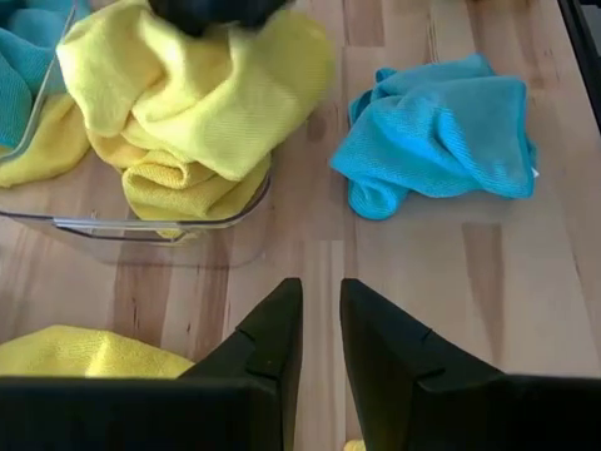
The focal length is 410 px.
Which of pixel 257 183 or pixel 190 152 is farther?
pixel 257 183

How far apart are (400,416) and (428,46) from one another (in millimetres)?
414

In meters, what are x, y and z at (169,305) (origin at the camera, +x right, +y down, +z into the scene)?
(-0.098, 0.059, 0.298)

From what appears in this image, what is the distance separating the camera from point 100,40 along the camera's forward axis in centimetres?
24.1

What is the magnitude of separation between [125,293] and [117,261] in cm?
2.9

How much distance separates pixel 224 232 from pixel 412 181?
150 mm

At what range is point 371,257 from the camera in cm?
31.4

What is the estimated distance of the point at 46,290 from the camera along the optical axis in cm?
30.3

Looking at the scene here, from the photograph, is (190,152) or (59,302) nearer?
(190,152)

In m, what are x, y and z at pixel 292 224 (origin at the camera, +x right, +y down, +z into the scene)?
(-0.007, 0.000, 0.325)

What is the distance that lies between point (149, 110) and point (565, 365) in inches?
12.78

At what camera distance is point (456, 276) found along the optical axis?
0.307 metres

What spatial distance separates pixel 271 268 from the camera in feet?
1.018

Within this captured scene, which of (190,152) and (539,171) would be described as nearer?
(190,152)

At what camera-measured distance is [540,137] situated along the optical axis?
360 mm

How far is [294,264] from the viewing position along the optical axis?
0.311 metres

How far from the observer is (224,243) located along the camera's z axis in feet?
1.045

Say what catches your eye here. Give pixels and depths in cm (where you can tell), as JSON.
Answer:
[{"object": "clear basket", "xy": [137, 228]}, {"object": "yellow towel", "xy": [199, 100], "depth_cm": 24.6}]
